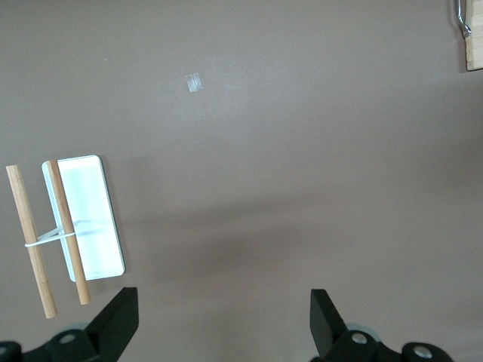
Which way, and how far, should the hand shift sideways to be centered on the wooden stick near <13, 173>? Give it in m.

Roughly 0.318 m left for the wooden stick near <13, 173>.

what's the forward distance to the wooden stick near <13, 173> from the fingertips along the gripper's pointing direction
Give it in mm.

254 mm more.

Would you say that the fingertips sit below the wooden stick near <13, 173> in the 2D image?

Yes.

